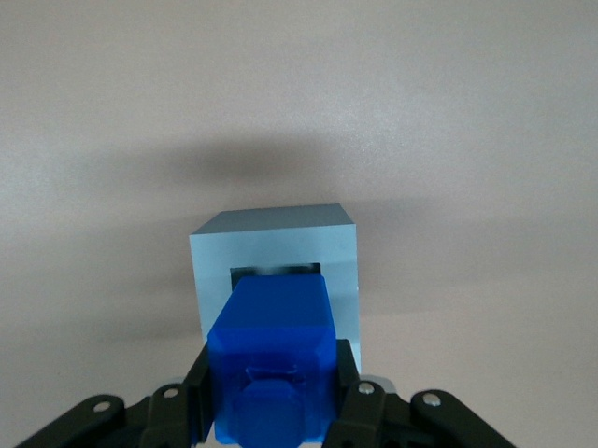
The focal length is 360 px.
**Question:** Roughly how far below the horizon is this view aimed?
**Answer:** 79°

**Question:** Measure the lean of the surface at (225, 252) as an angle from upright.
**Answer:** 88°

